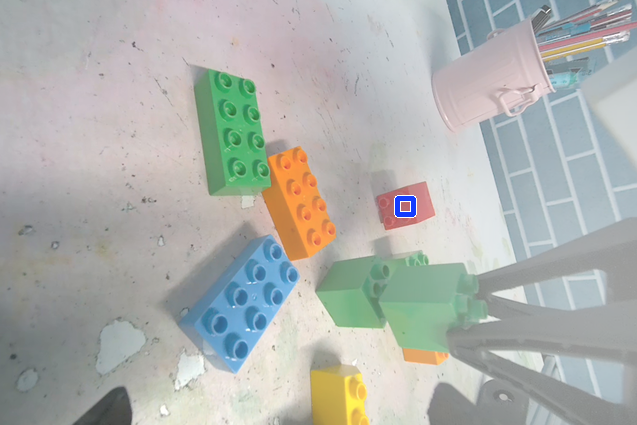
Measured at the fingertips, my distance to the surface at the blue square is 21 centimeters.
